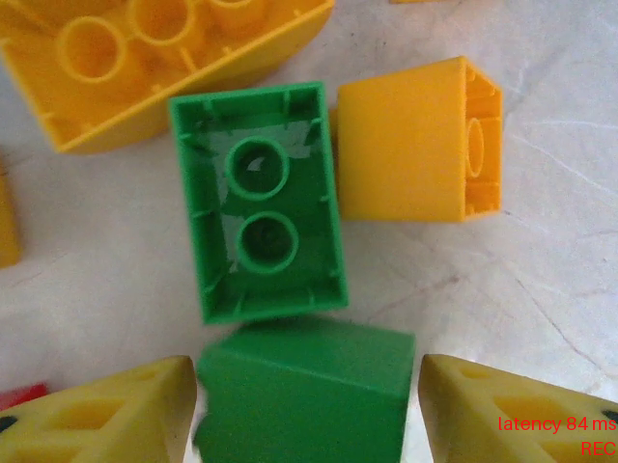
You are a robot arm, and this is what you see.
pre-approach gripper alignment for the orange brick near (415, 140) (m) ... right by 0.02 / up by 0.06
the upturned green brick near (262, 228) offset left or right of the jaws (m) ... left by 0.01
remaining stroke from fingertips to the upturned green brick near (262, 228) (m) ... 0.01
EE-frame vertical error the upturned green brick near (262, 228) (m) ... up by 0.03
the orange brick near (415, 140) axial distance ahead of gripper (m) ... 0.01
